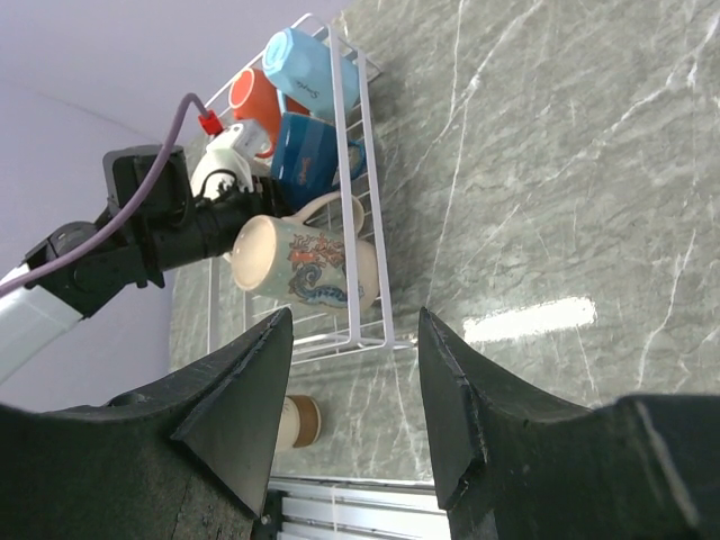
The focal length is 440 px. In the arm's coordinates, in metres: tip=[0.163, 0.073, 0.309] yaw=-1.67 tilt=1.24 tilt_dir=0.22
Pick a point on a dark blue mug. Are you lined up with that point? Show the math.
Dark blue mug: at (304, 168)
Where the gripper would land if it went straight down: (610, 353)
Gap right in the picture ~ -0.271 m
Gap up in the picture ~ 0.216 m
Picture right, in the arm's axes = (cos(yaw), sin(yaw)) = (cos(-1.67), sin(-1.67)) = (-0.099, -0.995)
Picture up, in the arm's axes = (-sin(yaw), cos(yaw)) = (0.995, -0.099)
Move = gap right * picture right + gap up * picture up = -0.271 * (-0.099, -0.995) + 0.216 * (0.995, -0.099) = (0.242, 0.248) m
Target = tip + move = (0.163, 0.073) + (0.242, 0.248) = (0.405, 0.321) m
Distance to move = sqrt(0.242**2 + 0.248**2) = 0.347 m
Lined up (within 0.02 m)? 0.347 >= 0.02, so no
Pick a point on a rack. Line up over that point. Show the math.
Rack: at (353, 336)
Where the gripper would land if it went straight down: (610, 353)
Gap right in the picture ~ -0.196 m
Gap up in the picture ~ 0.019 m
Picture right, in the arm's axes = (cos(yaw), sin(yaw)) = (cos(-1.67), sin(-1.67)) = (-0.099, -0.995)
Picture up, in the arm's axes = (-sin(yaw), cos(yaw)) = (0.995, -0.099)
Move = gap right * picture right + gap up * picture up = -0.196 * (-0.099, -0.995) + 0.019 * (0.995, -0.099) = (0.038, 0.193) m
Target = tip + move = (0.163, 0.073) + (0.038, 0.193) = (0.201, 0.266) m
Distance to move = sqrt(0.038**2 + 0.193**2) = 0.197 m
Lined up before the move (within 0.02 m)? 0.197 >= 0.02, so no
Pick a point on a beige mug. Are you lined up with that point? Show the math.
Beige mug: at (288, 261)
Where the gripper would land if it went straight down: (610, 353)
Gap right in the picture ~ -0.218 m
Gap up in the picture ~ 0.085 m
Picture right, in the arm's axes = (cos(yaw), sin(yaw)) = (cos(-1.67), sin(-1.67)) = (-0.099, -0.995)
Picture up, in the arm's axes = (-sin(yaw), cos(yaw)) = (0.995, -0.099)
Move = gap right * picture right + gap up * picture up = -0.218 * (-0.099, -0.995) + 0.085 * (0.995, -0.099) = (0.106, 0.208) m
Target = tip + move = (0.163, 0.073) + (0.106, 0.208) = (0.269, 0.281) m
Distance to move = sqrt(0.106**2 + 0.208**2) = 0.233 m
Lined up (within 0.02 m)? 0.233 >= 0.02, so no
